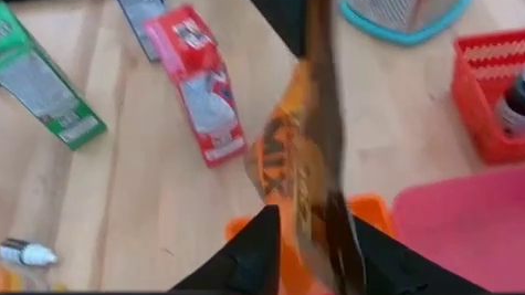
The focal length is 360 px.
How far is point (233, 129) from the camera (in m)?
0.303
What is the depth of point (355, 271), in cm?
7.9
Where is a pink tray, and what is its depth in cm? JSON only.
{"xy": [508, 217], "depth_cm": 28.8}
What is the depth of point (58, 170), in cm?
35.4
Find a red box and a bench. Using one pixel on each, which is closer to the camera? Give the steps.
Red box: at (200, 83), depth ≈ 25.2 cm
Bench: at (155, 206), depth ≈ 32.5 cm
Depths: 25.2 < 32.5
Closer to the camera: red box
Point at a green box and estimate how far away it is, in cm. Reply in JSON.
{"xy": [27, 73], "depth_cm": 28.0}
